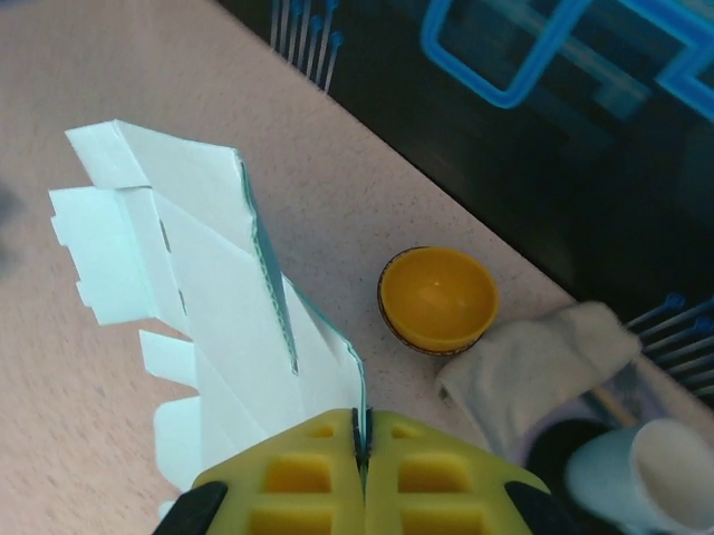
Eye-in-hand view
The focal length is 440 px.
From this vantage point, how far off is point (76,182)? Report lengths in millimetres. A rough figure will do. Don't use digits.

four hundred seventy-nine millimetres

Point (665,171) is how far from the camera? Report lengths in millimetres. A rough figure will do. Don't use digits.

three hundred ninety-five millimetres

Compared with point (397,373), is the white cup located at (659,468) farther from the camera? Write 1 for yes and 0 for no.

0

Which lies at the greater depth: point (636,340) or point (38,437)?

point (636,340)

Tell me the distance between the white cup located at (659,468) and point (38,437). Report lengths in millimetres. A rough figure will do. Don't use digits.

five hundred seventeen millimetres

